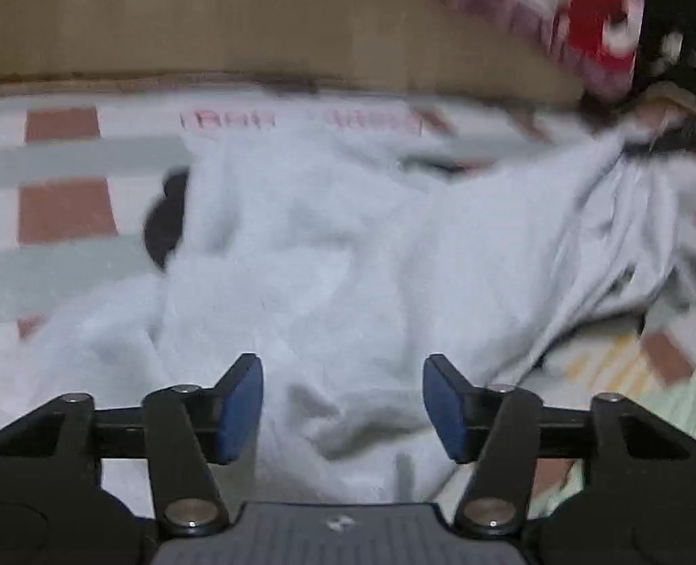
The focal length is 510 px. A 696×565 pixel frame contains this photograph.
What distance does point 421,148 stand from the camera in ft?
1.75

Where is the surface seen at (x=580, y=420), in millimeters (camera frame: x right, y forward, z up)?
(46, 92, -28)

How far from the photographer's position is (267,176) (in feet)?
1.24

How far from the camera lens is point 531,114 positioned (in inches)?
29.52

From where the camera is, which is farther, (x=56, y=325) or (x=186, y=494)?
(x=56, y=325)

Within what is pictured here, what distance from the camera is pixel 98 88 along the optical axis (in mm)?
463

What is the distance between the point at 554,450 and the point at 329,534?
0.183 feet

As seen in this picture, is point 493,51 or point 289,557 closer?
point 289,557

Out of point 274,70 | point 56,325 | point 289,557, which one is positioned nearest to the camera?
point 289,557

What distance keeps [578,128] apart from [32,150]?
79.0 cm

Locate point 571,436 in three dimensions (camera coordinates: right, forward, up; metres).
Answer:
(0.044, 0.091, -0.031)

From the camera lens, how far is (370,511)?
6.4 centimetres

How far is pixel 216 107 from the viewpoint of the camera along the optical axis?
490 mm

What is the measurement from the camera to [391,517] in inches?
2.46

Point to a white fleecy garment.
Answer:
(332,235)

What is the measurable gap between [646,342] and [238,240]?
0.34m

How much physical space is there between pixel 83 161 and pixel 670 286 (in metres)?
0.58

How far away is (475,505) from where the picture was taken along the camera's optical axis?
0.06 metres
